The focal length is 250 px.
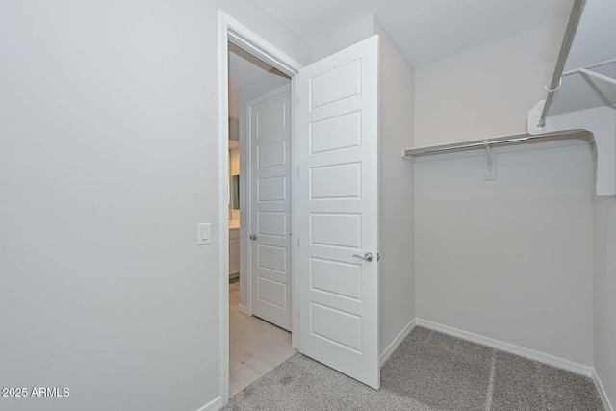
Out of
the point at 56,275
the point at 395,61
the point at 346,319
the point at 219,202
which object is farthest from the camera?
the point at 395,61

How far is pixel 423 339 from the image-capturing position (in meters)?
2.33

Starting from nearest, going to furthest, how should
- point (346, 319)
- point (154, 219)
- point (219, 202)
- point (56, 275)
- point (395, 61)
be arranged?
point (56, 275) < point (154, 219) < point (219, 202) < point (346, 319) < point (395, 61)

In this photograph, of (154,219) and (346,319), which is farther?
(346,319)

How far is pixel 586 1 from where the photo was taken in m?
0.74

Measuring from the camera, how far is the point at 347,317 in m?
1.80

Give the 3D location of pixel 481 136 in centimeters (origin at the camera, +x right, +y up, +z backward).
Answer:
(155, 62, -224)

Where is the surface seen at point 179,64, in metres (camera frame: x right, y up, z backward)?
(-0.69, 0.76, -1.35)

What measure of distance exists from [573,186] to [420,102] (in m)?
1.42

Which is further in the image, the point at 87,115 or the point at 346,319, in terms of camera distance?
the point at 346,319

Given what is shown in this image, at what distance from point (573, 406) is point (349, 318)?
1.41m

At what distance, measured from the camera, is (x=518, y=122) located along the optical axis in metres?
2.07

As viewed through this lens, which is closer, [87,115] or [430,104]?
[87,115]

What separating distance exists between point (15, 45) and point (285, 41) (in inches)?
62.0

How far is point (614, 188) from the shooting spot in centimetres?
143

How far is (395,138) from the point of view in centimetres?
220

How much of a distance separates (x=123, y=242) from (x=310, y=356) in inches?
63.9

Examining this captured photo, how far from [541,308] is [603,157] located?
46.9 inches

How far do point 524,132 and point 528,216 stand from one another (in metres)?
0.68

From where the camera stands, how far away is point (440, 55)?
7.83 ft

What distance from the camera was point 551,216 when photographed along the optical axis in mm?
1935

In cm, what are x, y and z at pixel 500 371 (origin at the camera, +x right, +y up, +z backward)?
(142, -122, -185)

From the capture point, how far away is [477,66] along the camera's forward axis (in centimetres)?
226
